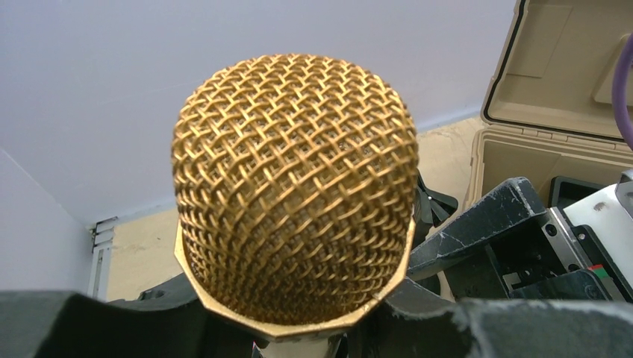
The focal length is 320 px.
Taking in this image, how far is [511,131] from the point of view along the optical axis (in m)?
0.49

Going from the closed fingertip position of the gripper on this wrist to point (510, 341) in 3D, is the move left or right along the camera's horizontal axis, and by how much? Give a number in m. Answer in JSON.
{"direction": "right", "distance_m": 0.027}

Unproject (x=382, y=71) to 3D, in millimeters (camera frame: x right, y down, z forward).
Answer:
(126, -227, 660)

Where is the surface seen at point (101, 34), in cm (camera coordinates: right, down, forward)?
(-31.6, -21.1, 45.4)

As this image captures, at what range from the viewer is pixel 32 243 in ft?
1.66

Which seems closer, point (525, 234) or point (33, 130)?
point (525, 234)

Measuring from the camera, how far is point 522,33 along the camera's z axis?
427mm

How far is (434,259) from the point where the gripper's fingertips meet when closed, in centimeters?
8.3

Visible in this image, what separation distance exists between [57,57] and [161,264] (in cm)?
36.1

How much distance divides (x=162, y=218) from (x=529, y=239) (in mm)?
650

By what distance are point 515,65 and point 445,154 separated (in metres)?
0.28

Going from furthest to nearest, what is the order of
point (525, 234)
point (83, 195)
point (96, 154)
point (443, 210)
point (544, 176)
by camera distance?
point (83, 195) → point (96, 154) → point (544, 176) → point (443, 210) → point (525, 234)

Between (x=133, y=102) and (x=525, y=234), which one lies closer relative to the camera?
(x=525, y=234)

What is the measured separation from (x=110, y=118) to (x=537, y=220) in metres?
0.61

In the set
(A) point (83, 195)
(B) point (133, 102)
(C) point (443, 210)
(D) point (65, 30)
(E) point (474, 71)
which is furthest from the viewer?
(E) point (474, 71)

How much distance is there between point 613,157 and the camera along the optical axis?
0.44 m

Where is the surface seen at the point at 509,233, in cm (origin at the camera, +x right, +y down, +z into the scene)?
(9.5, 2.6, 16.1)

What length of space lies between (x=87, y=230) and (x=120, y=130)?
251 millimetres

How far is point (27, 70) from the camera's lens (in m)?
0.45

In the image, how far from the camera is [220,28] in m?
0.50

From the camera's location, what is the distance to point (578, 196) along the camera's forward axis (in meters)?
0.48

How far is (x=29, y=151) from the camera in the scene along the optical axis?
1.720 ft

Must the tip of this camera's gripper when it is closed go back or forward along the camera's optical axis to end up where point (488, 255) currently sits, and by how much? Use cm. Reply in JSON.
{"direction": "forward", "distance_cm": 3.2}

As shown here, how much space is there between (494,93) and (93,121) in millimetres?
642

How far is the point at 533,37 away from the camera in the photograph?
433 millimetres

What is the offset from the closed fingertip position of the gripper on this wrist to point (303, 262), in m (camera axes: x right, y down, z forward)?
(0.005, -0.013, -0.102)

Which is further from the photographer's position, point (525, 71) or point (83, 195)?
point (83, 195)
